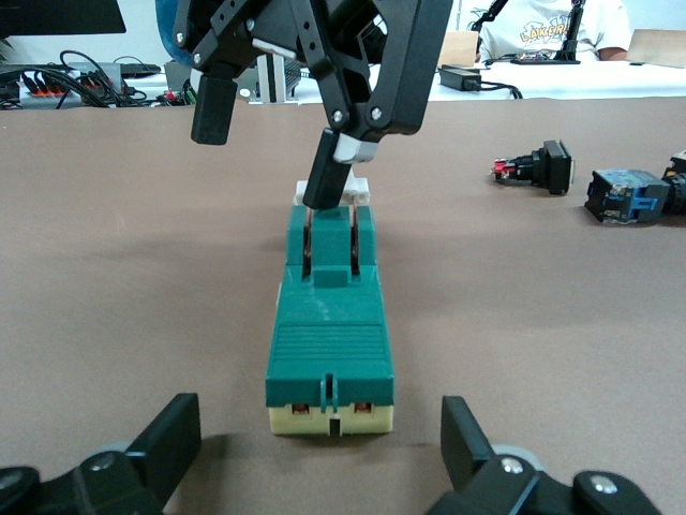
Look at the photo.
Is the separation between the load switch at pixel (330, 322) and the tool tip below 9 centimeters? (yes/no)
yes
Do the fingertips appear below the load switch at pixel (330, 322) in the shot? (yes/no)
yes
